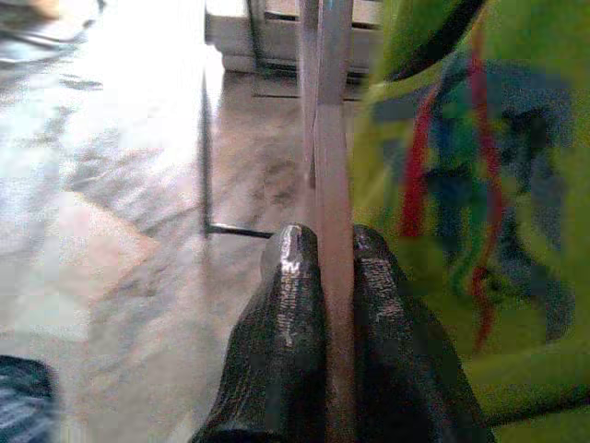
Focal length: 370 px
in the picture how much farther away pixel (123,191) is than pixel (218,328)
Roughly 20.8 cm.
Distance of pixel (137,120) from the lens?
Approximately 112.9 cm.
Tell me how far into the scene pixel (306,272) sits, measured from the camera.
The depth is 6.9 cm.
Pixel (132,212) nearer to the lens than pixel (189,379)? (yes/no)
no
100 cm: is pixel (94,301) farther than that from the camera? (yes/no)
no
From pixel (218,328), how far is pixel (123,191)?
That's roughly 44.9 cm.
